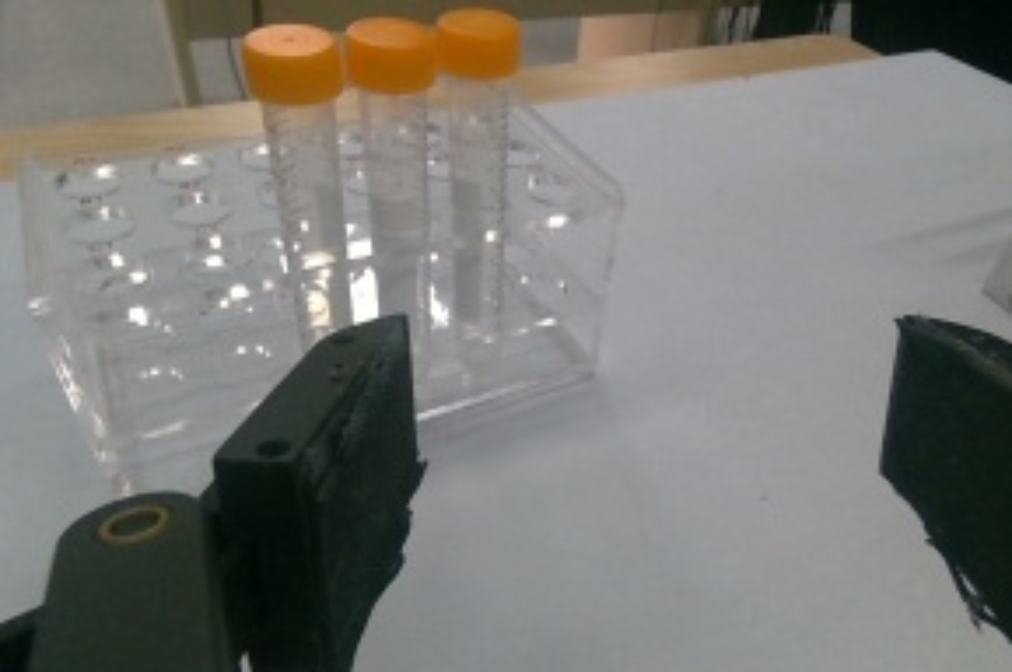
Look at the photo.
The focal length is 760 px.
The width across the orange cap @ (292, 61) works out to 2.0 centimeters.
The camera sees the orange cap @ (292, 61) at a depth of 16.2 centimeters.
